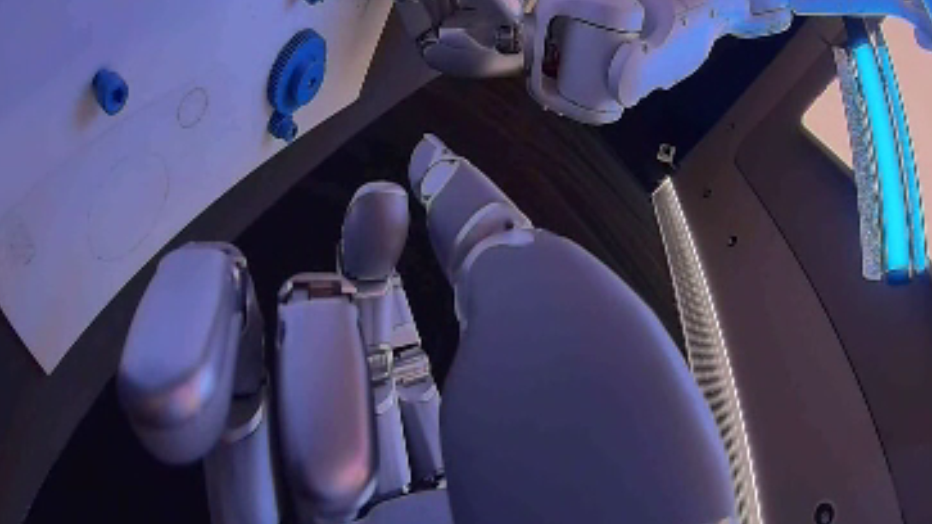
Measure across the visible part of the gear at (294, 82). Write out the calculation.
Actual size ≈ 5.8 cm
Opposite edges: (280, 110), (318, 35)
Size in pixels = √((318 − 280)² + (110 − 35)²) = 84 px
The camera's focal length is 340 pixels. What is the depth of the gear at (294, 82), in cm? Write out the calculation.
Distance = focal length × actual size / size in pixels = 340 × 5.8 / 84 = 23.5 cm
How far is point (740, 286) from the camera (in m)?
1.672
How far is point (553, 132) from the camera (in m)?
1.975
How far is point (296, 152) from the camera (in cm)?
36.1
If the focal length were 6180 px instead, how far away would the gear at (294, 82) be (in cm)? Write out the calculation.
Distance = focal length × actual size / size in pixels = 6180 × 5.8 / 84 = 426.7 cm
